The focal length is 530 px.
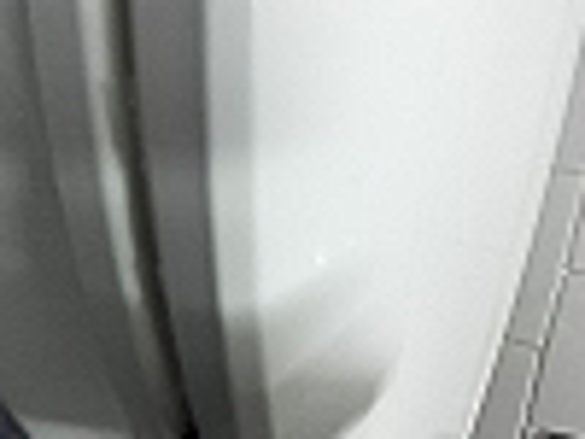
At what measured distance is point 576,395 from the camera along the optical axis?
48.5cm

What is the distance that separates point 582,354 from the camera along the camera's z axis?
475 millimetres

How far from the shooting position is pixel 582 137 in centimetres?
43.9

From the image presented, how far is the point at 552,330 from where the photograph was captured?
485 millimetres

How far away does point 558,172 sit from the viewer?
1.501ft

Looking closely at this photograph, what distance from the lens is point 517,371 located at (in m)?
0.511

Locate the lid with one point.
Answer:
[400,178]

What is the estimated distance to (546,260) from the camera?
0.476m
